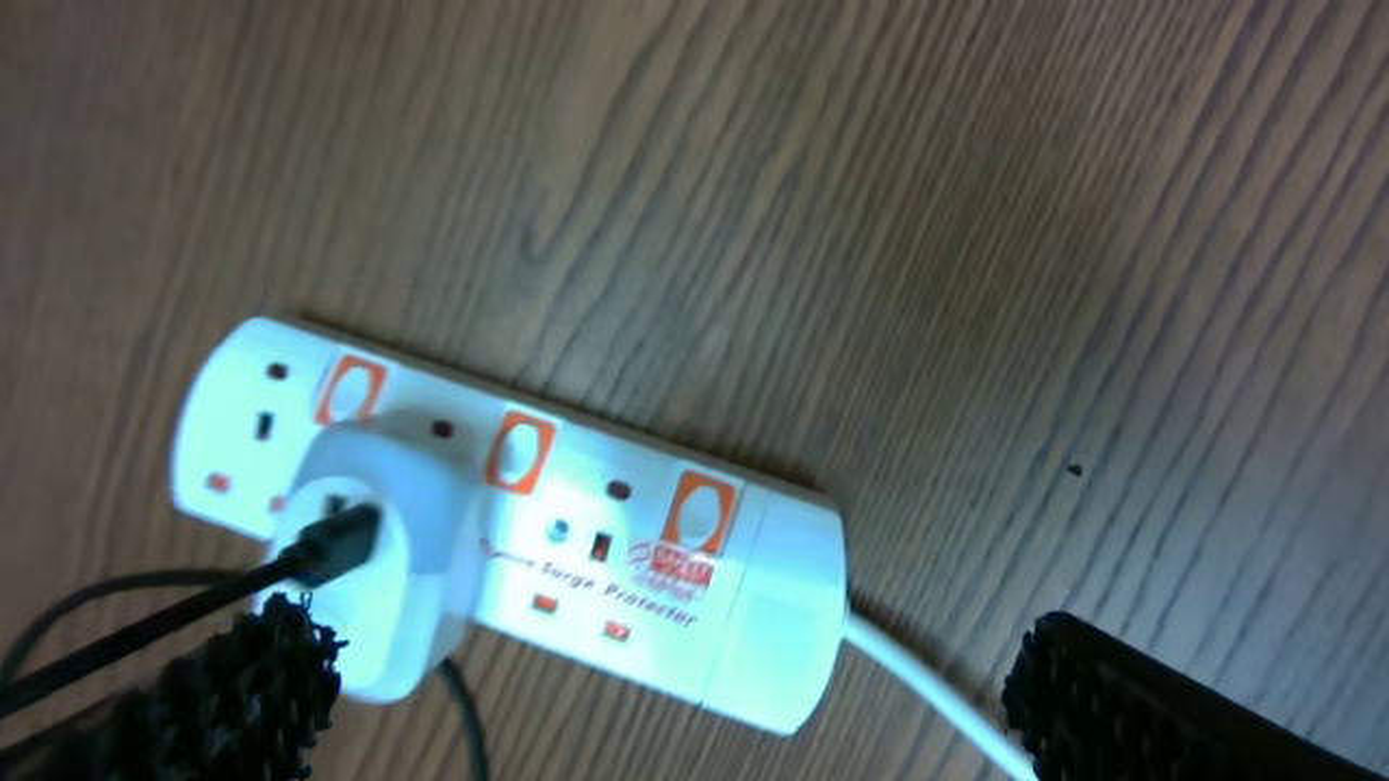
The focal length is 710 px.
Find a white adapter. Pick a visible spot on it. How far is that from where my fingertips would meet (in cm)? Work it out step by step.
Where the fingertips would meet: at (686, 646), depth ~ 9.5 cm
White adapter: at (634, 554), depth ~ 19.8 cm
Ahead = object depth - fingertip depth = 19.8 - 9.5 = 10.3 cm
Right of the fingertips ~ -1.5 cm
Down from the fingertips ~ 1.2 cm
Total distance = sqrt(ahead**2 + right**2 + down**2) = sqrt(10.3**2 + (-1.5)**2 + 1.2**2) = 10.5 cm
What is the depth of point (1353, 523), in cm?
19.6
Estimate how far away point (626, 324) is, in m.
0.219
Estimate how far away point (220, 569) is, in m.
0.247
